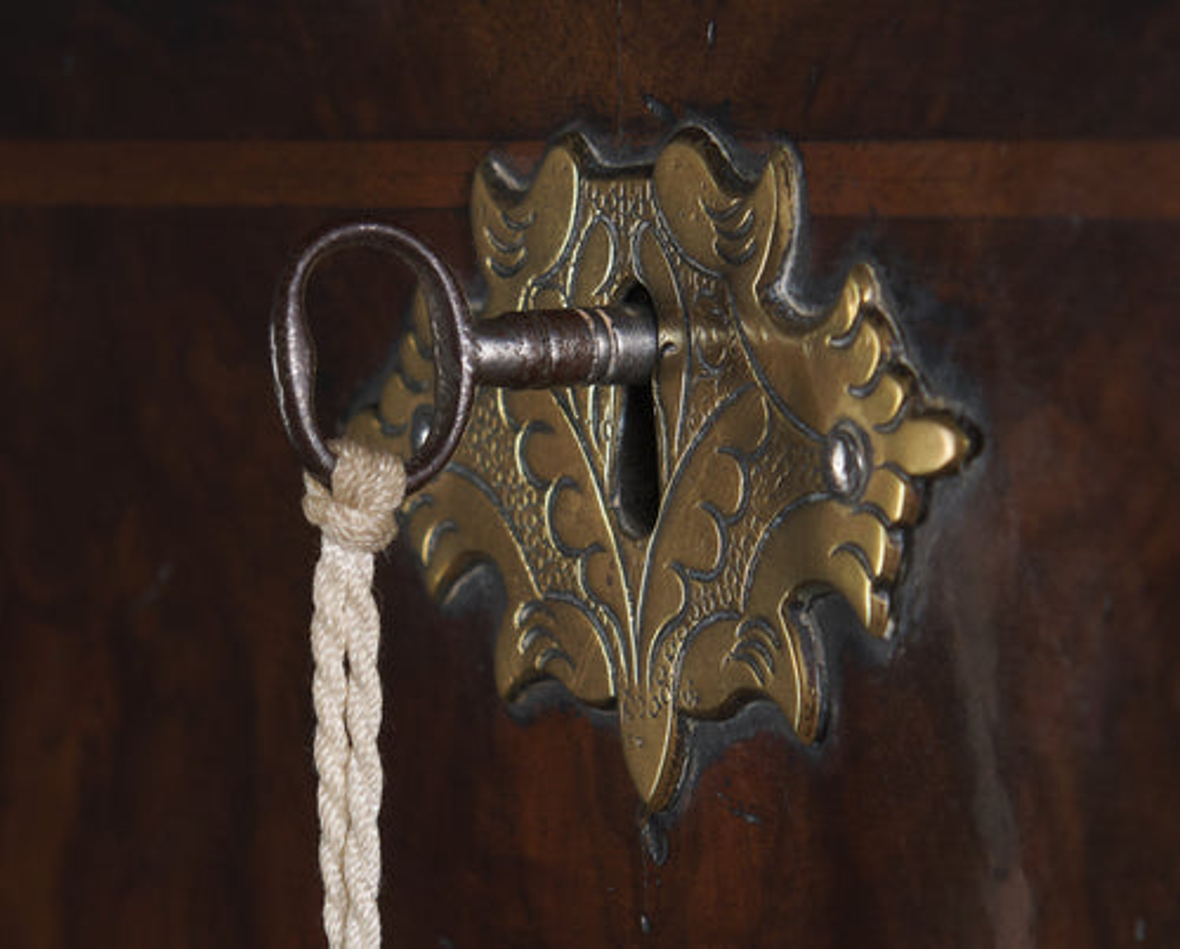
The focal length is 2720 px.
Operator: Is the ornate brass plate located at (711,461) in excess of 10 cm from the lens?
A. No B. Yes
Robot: B
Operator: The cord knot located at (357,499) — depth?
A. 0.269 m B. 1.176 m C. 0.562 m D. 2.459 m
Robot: A
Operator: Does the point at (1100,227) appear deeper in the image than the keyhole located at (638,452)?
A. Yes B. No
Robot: B
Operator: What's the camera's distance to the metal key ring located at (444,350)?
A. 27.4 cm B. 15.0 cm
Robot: A
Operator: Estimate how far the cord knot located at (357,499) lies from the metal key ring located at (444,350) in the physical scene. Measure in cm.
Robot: 1.8 cm
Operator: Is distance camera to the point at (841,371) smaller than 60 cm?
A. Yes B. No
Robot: A
